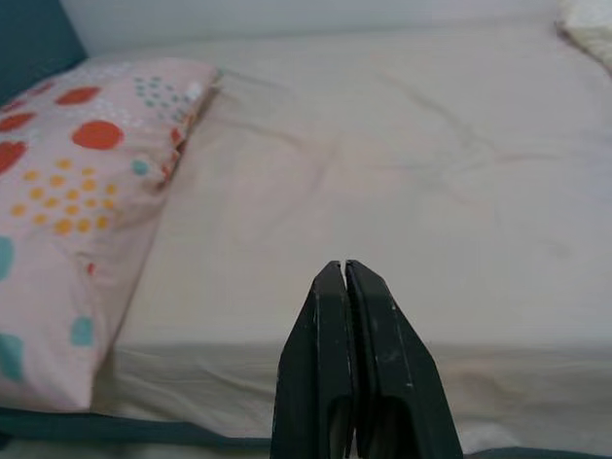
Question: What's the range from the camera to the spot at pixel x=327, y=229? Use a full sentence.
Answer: The camera sees the spot at pixel x=327, y=229 at a depth of 52.8 cm.

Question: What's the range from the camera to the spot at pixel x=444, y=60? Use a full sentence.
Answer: The camera sees the spot at pixel x=444, y=60 at a depth of 80.5 cm.

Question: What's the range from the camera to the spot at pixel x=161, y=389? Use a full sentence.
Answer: The camera sees the spot at pixel x=161, y=389 at a depth of 45.6 cm.

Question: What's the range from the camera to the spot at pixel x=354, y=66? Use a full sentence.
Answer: The camera sees the spot at pixel x=354, y=66 at a depth of 82.6 cm.

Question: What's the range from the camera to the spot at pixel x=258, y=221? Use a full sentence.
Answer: The camera sees the spot at pixel x=258, y=221 at a depth of 55.4 cm.

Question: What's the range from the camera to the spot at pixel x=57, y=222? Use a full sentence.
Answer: The camera sees the spot at pixel x=57, y=222 at a depth of 41.6 cm.

